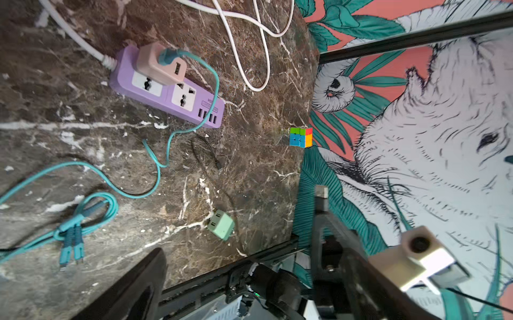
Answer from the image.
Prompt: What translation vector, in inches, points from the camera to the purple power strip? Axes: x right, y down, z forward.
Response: (-3.6, -3.2, 10.6)

